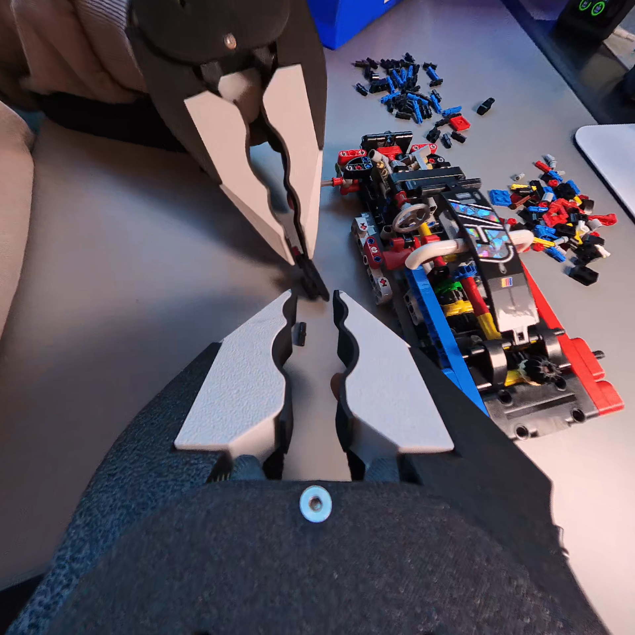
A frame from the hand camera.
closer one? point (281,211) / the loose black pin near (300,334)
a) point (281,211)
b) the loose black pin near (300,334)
b
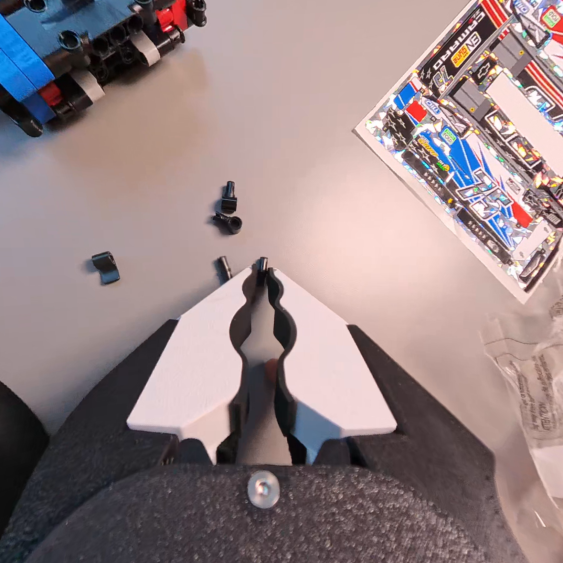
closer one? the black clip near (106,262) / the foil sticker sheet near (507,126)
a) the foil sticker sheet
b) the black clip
b
